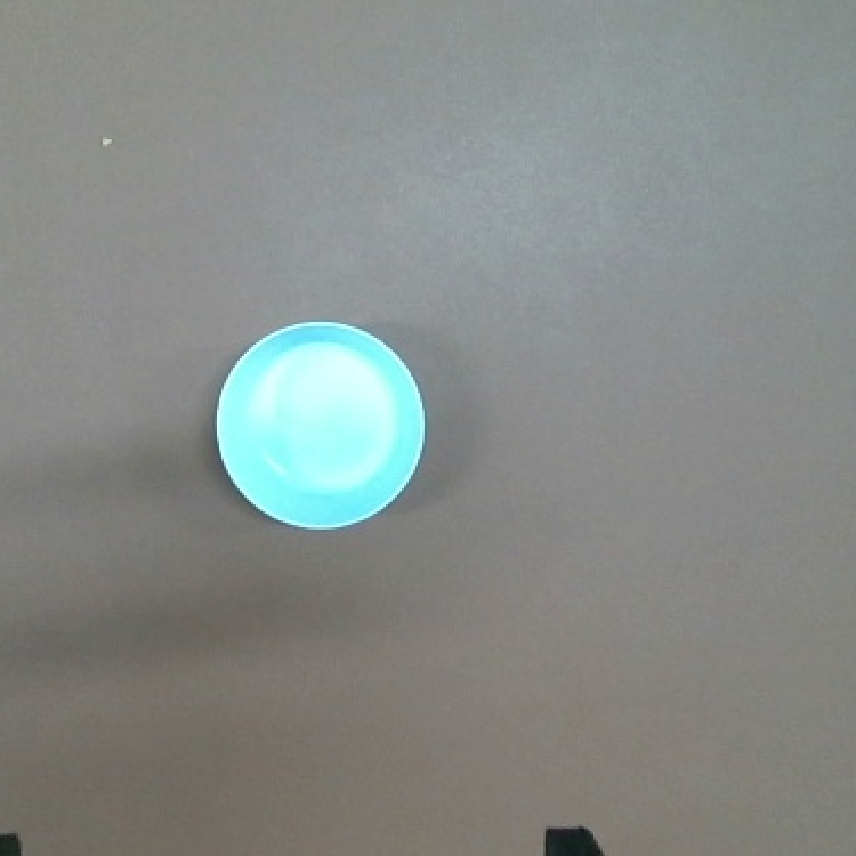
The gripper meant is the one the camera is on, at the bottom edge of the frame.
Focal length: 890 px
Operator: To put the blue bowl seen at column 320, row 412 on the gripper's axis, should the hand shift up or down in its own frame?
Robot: up
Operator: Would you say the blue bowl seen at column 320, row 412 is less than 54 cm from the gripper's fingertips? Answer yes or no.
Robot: yes
